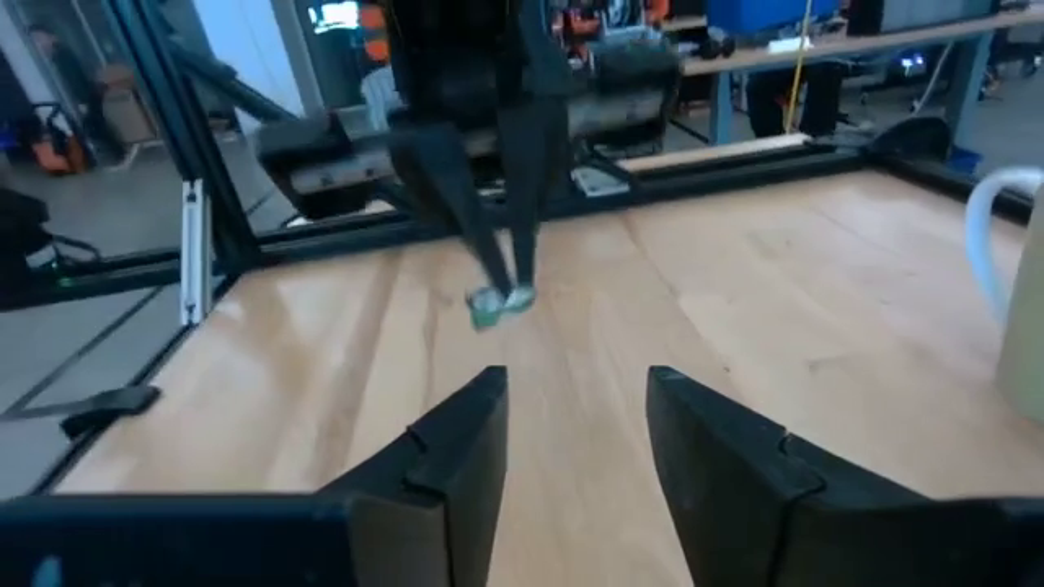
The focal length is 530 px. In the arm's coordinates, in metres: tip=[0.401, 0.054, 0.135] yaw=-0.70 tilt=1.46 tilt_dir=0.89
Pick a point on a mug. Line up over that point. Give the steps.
Mug: pixel (1017, 308)
Where the gripper would land: below the image
Gap right in the image ≈ 0.222 m
Gap up in the image ≈ 0.140 m
Image right, in the arm's axes = (cos(yaw), sin(yaw)) = (cos(-0.70), sin(-0.70)) = (0.765, -0.644)
Image up, in the arm's axes = (-sin(yaw), cos(yaw)) = (0.644, 0.765)
Move = gap right × image right + gap up × image up = 0.222 × (0.765, -0.644) + 0.140 × (0.644, 0.765) = (0.260, -0.036) m
Target = tip + move = (0.401, 0.054) + (0.260, -0.036) = (0.661, 0.018) m
Distance to move = √(0.260² + (-0.036)²) = 0.262 m
Lined up to begin with (within 0.02 m)? 0.262 ≥ 0.02, so no
